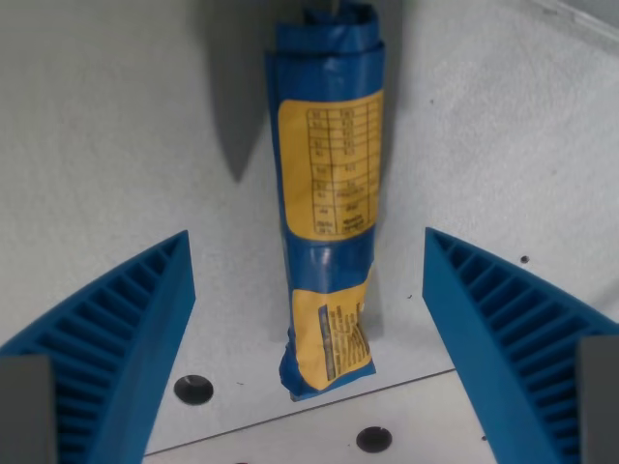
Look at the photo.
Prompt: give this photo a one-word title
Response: packet

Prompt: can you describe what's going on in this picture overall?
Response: a rolled-up blue and yellow plastic packet with printed labels lies on a pale, scuffed surface. two blue gripper fingers come in from the left and right sides, and there are a couple of dark round holes near the bottom.

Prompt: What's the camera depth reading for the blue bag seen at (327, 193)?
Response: 7.6 in

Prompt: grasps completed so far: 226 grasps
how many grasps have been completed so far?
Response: 226 grasps have been completed so far.

